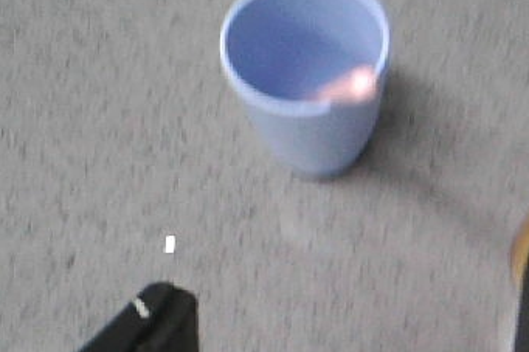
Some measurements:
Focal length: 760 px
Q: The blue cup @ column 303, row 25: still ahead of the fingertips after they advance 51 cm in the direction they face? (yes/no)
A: No
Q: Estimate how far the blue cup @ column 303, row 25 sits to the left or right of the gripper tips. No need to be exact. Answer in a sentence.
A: The left/right gap between the gripper fingers and the blue cup @ column 303, row 25 measures 2 cm left.
